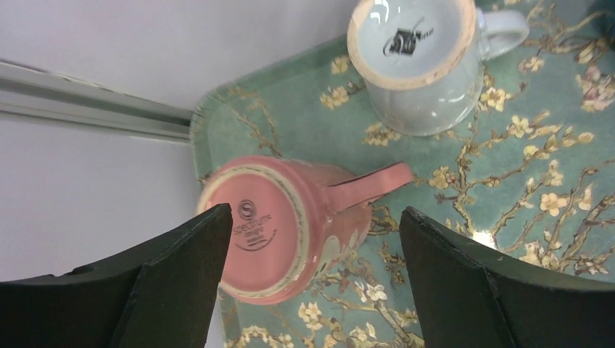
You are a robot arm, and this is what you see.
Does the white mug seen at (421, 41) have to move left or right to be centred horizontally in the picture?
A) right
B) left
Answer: B
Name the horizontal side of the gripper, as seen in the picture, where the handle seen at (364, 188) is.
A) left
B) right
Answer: B
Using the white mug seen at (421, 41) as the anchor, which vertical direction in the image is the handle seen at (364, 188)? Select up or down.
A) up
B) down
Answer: B
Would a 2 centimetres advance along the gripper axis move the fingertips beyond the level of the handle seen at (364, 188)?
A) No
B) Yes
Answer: A
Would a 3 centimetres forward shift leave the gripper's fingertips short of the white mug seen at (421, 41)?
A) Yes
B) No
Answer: A
